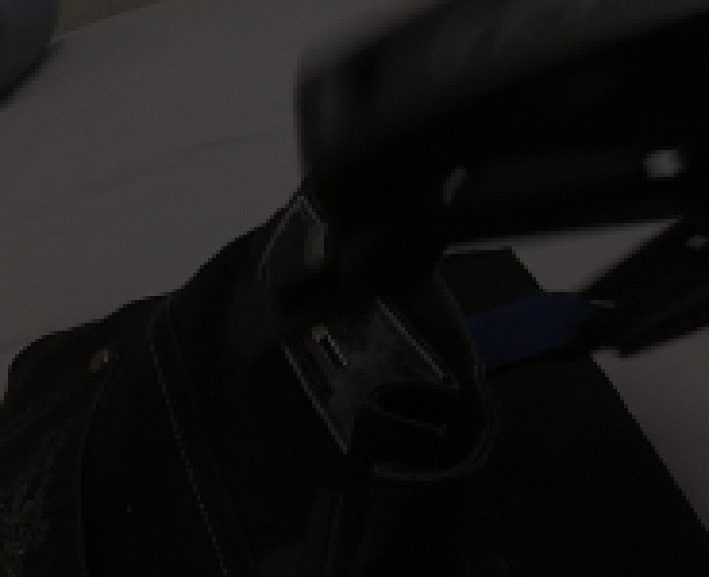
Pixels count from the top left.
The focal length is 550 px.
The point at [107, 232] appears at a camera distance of 39.4 centimetres.
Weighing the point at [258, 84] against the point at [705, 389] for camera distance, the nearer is the point at [705, 389].
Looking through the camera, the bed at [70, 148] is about 54.1 centimetres away.
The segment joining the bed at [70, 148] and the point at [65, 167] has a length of 5.0 centimetres.
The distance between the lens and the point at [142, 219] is 40.0 centimetres.
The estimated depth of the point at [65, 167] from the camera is 50.6 centimetres.
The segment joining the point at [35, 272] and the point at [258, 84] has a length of 34.1 centimetres.
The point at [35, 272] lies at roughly 36.8 centimetres from the camera.
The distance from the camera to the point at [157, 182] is 44.3 centimetres.
